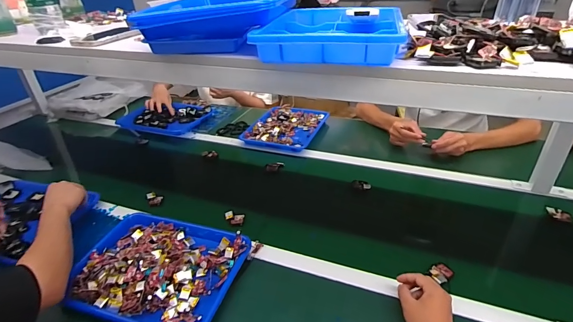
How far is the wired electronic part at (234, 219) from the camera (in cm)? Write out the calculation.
Endpoints: (224, 217), (245, 217)
True size ≈ 5.2 cm
Size in pixels = 245 - 224 = 21 px
Focal length ≈ 330 px
Depth = focal length × true size / size in pixels = 330 × 5.2 / 21 = 81.7 cm
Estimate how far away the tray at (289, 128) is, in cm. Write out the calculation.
Endpoints: (239, 137), (328, 113)
True size ≈ 33.6 cm
Size in pixels = √((328 - 239)² + (137 - 113)²) = 92 px
Depth = focal length × true size / size in pixels = 330 × 33.6 / 92 = 120.5 cm
